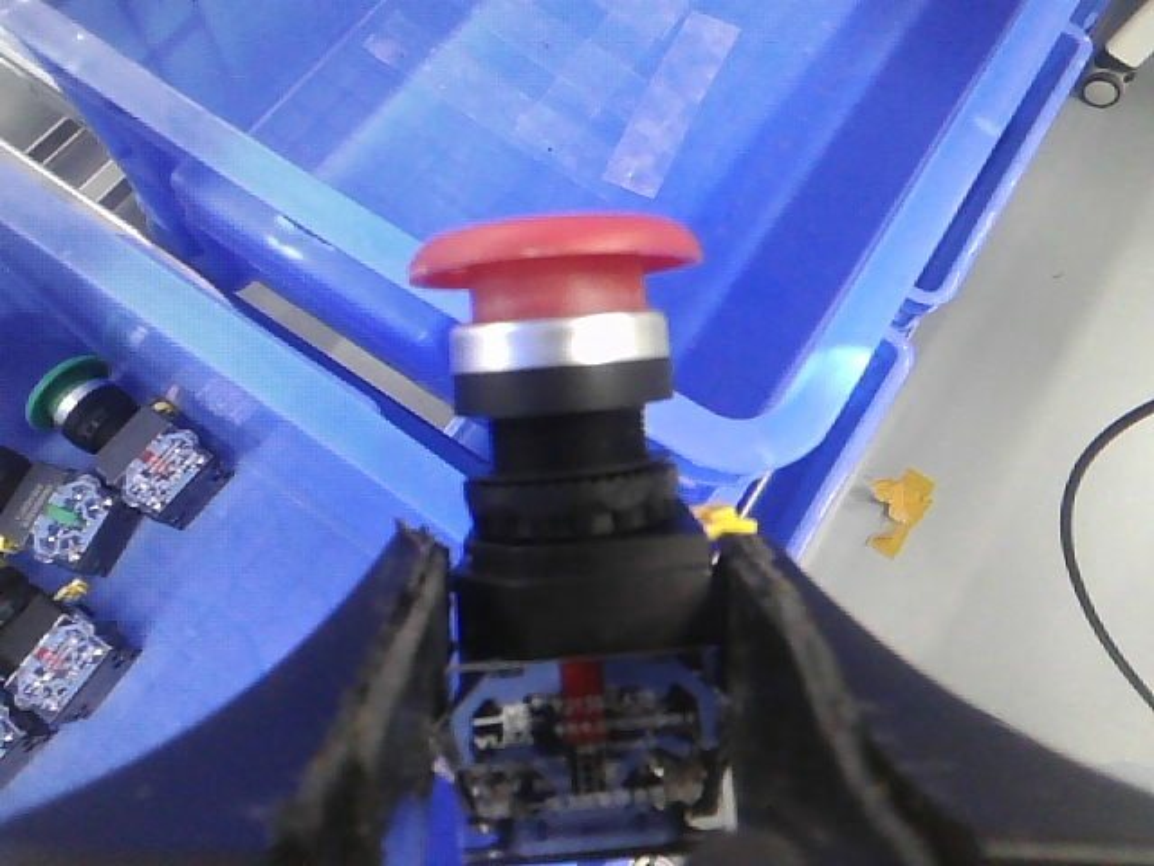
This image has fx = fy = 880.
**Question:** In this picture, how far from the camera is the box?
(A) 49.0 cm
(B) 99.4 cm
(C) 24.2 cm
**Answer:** (C) 24.2 cm

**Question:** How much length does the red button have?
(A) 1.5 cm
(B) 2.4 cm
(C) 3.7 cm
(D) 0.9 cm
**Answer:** (C) 3.7 cm

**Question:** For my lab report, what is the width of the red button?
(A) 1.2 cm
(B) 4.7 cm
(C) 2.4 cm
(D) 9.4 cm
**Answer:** (A) 1.2 cm

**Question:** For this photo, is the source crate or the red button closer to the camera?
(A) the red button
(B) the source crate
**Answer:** (A) the red button

